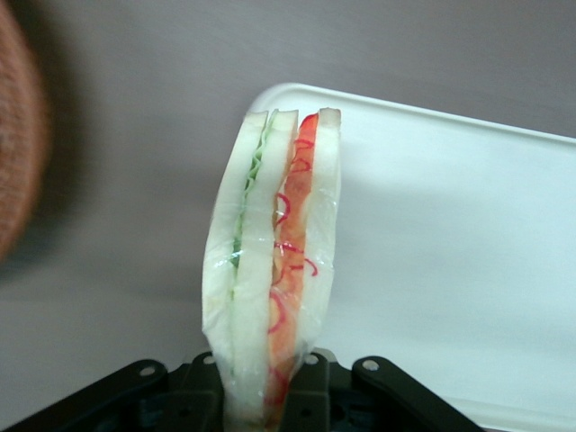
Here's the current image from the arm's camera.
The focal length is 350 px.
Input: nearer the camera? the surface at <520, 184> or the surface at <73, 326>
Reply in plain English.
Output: Comparing how far the surface at <520, 184> and the surface at <73, 326> are from the camera, the nearer is the surface at <520, 184>.
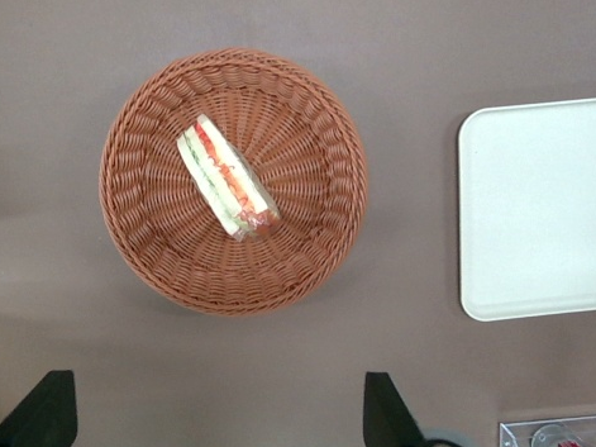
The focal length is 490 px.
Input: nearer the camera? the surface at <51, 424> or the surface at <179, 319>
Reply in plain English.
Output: Comparing how far the surface at <51, 424> and the surface at <179, 319> are from the camera, the nearer is the surface at <51, 424>.
